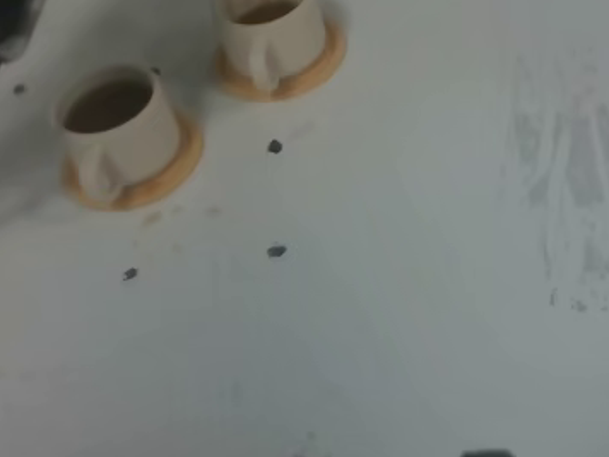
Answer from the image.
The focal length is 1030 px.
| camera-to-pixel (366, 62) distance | 56.3cm. |
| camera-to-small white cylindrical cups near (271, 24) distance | 52.8cm. |
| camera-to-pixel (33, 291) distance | 50.3cm. |
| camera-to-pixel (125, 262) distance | 50.2cm. |
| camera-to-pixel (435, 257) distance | 46.4cm. |
